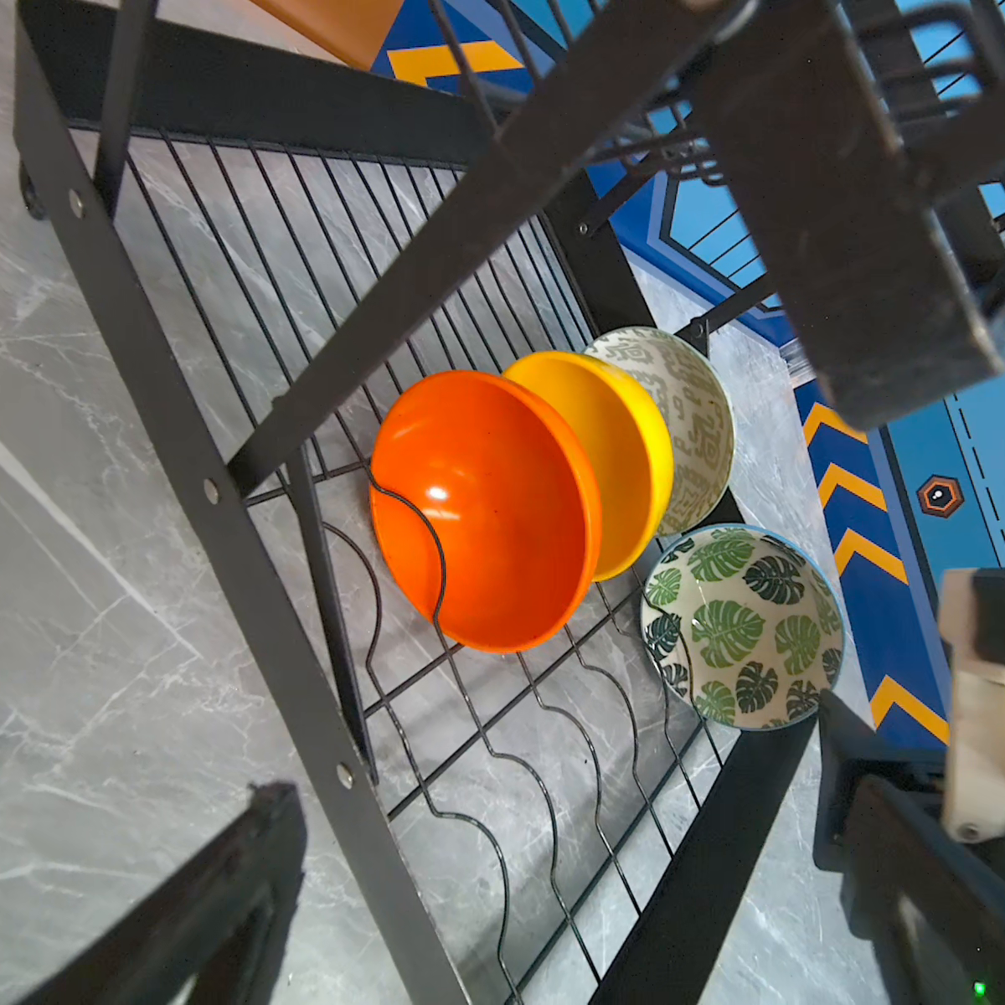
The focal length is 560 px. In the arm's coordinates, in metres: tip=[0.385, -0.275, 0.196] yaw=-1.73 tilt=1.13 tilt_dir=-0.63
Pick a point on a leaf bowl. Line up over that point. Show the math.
Leaf bowl: at (739, 601)
Spot straight below the gripper: (252, 805)
Gap right in the image ≈ 0.260 m
Gap up in the image ≈ 0.115 m
Image right, in the arm's axes = (cos(yaw), sin(yaw)) = (cos(-1.73), sin(-1.73)) = (-0.159, -0.987)
Image up, in the arm's axes = (-sin(yaw), cos(yaw)) = (0.987, -0.159)
Move = gap right · image right + gap up · image up = 0.260 · (-0.159, -0.987) + 0.115 · (0.987, -0.159) = (0.072, -0.275) m
Goal = tip + move = (0.385, -0.275) + (0.072, -0.275) = (0.457, -0.550) m
Length of the move = √(0.072² + (-0.275)²) = 0.284 m
Already lined up (within 0.02 m)? 0.284 ≥ 0.02, so no
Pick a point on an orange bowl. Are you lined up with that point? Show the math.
Orange bowl: at (476, 448)
Spot straight below the gripper: (252, 805)
Gap right in the image ≈ 0.040 m
Gap up in the image ≈ 0.132 m
Image right, in the arm's axes = (cos(yaw), sin(yaw)) = (cos(-1.73), sin(-1.73)) = (-0.159, -0.987)
Image up, in the arm's axes = (-sin(yaw), cos(yaw)) = (0.987, -0.159)
Move = gap right · image right + gap up · image up = 0.040 · (-0.159, -0.987) + 0.132 · (0.987, -0.159) = (0.124, -0.060) m
Goal = tip + move = (0.385, -0.275) + (0.124, -0.060) = (0.509, -0.335) m
Length of the move = √(0.124² + (-0.060)²) = 0.138 m
Lined up (within 0.02 m)? 0.138 ≥ 0.02, so no
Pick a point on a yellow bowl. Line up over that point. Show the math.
Yellow bowl: at (599, 399)
Spot straight below the gripper: (252, 805)
Gap right in the image ≈ 0.075 m
Gap up in the image ≈ 0.153 m
Image right, in the arm's axes = (cos(yaw), sin(yaw)) = (cos(-1.73), sin(-1.73)) = (-0.159, -0.987)
Image up, in the arm's axes = (-sin(yaw), cos(yaw)) = (0.987, -0.159)
Move = gap right · image right + gap up · image up = 0.075 · (-0.159, -0.987) + 0.153 · (0.987, -0.159) = (0.139, -0.098) m
Goal = tip + move = (0.385, -0.275) + (0.139, -0.098) = (0.524, -0.373) m
Length of the move = √(0.139² + (-0.098)²) = 0.170 m
Already lined up (within 0.02 m)? 0.170 ≥ 0.02, so no
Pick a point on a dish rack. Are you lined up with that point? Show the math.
Dish rack: at (326, 232)
Spot straight below the gripper: (252, 805)
Gap right in the image ≈ -0.029 m (as if seen from straight overhead; perspective puts the point's pixel right of the landing spot)
Gap up in the image ≈ 0.253 m
Image right, in the arm's axes = (cos(yaw), sin(yaw)) = (cos(-1.73), sin(-1.73)) = (-0.159, -0.987)
Image up, in the arm's axes = (-sin(yaw), cos(yaw)) = (0.987, -0.159)
Move = gap right · image right + gap up · image up = -0.029 · (-0.159, -0.987) + 0.253 · (0.987, -0.159) = (0.254, -0.012) m
Goal = tip + move = (0.385, -0.275) + (0.254, -0.012) = (0.639, -0.287) m
Length of the move = √(0.254² + (-0.012)²) = 0.254 m
Lined up (within 0.02 m)? 0.254 ≥ 0.02, so no
